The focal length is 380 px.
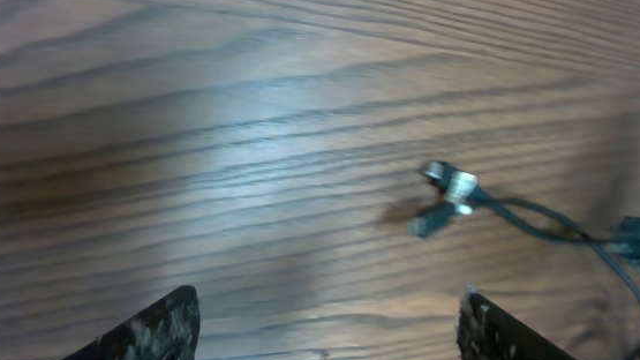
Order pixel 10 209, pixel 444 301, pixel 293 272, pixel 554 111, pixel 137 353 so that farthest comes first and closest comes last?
pixel 554 111
pixel 444 301
pixel 293 272
pixel 10 209
pixel 137 353

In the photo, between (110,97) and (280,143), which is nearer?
(110,97)

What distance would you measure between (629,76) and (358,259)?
219 mm

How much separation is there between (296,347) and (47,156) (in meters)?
0.12

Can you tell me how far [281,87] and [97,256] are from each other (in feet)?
0.30

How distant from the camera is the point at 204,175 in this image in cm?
14.6

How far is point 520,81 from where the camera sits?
200mm

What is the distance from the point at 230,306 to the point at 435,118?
0.13m

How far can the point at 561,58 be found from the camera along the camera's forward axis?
0.21m

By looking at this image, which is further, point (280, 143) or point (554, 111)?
point (554, 111)

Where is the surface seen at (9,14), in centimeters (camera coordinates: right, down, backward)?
(-10.0, -5.3, -12.3)

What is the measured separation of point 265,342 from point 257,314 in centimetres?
1.3

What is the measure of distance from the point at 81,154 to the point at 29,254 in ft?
0.12

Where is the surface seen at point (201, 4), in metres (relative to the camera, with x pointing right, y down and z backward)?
(-0.045, -0.067, -0.142)

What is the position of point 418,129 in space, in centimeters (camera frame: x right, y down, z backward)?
(4.7, -2.4, -17.9)

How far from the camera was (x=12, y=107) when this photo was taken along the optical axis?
12.4cm

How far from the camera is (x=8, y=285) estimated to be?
4.99 inches

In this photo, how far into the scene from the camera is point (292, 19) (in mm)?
155

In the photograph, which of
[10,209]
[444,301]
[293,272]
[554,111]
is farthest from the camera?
[554,111]

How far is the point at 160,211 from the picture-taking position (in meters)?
0.14

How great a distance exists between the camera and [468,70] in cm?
18.7

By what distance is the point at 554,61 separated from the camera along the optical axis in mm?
208

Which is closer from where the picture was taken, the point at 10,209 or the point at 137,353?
the point at 137,353
